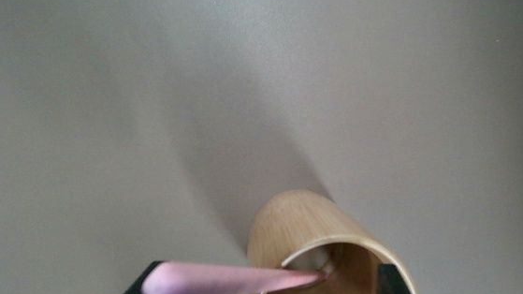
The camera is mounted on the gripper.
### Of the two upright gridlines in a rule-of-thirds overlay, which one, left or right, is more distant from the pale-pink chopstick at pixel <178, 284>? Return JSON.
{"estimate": "right"}

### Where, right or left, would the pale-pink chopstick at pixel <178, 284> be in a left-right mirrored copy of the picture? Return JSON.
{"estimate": "right"}

